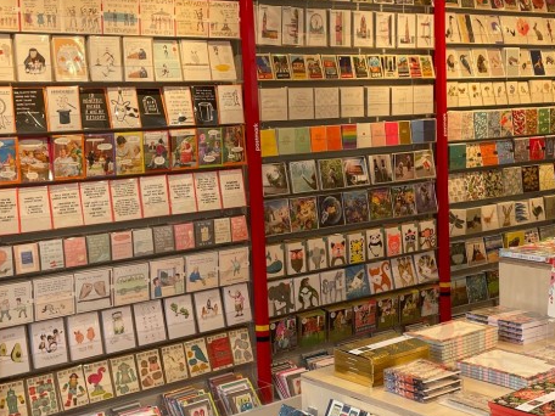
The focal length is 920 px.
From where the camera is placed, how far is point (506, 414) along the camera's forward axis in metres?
2.45

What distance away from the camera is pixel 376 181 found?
232 inches

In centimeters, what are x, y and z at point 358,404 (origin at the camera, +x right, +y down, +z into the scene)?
(25, 61, 285)

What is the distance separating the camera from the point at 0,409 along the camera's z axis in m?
4.59

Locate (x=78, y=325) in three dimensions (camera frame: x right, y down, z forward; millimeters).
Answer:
(-1004, 596, 4814)

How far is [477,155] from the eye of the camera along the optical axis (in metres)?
6.39

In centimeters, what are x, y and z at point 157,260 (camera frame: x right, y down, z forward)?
(-64, 28, 504)

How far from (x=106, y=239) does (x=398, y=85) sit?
226 cm

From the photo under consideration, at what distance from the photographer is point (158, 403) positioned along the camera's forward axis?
5.21m

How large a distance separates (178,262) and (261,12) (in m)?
1.47

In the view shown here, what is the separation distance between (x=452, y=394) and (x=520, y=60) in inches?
171

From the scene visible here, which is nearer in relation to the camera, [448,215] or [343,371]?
[343,371]

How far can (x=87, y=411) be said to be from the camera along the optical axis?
4987 mm

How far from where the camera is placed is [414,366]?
2.89 m

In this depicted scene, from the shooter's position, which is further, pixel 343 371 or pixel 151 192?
pixel 151 192

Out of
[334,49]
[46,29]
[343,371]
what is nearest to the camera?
[343,371]

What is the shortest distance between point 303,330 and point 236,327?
0.45 meters

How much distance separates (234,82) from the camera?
5230 millimetres

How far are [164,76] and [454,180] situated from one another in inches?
92.2

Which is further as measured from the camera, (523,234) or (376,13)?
(523,234)

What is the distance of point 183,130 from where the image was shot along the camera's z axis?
5057mm

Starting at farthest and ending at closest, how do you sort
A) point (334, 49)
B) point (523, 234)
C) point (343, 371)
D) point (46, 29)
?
point (523, 234), point (334, 49), point (46, 29), point (343, 371)

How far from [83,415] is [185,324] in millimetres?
705
